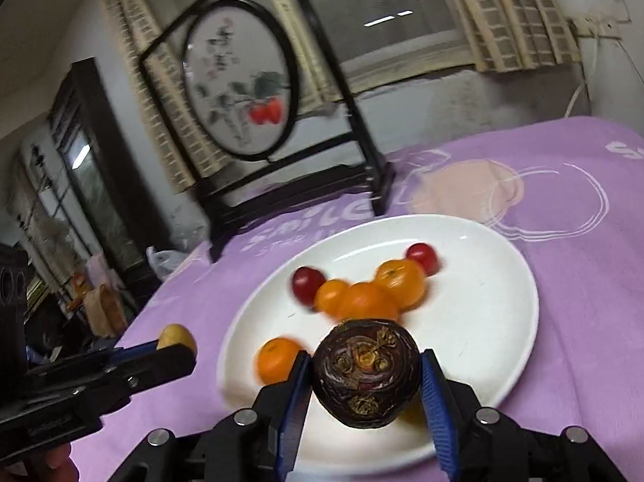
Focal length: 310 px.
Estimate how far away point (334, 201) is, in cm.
50.2
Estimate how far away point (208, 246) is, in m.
0.59
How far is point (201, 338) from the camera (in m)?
0.34
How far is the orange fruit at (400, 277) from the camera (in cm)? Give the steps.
Actual size ≈ 4.1 cm
Opposite edges: (385, 262), (421, 298)
Size in the image = √((421 - 385)² + (298 - 262)²) = 51 px
Depth = focal length × actual size / size in the image = 310 × 4.1 / 51 = 24.9 cm
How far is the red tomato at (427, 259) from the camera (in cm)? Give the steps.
Actual size ≈ 3.1 cm
Opposite edges: (411, 246), (438, 268)
Size in the image = √((438 - 411)² + (268 - 246)²) = 35 px
Depth = focal length × actual size / size in the image = 310 × 3.1 / 35 = 27.5 cm
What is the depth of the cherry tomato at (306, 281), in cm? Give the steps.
Actual size ≈ 3.3 cm
Opposite edges: (298, 300), (313, 268)
Size in the image = √((313 - 298)² + (300 - 268)²) = 35 px
Depth = focal length × actual size / size in the image = 310 × 3.3 / 35 = 29.2 cm
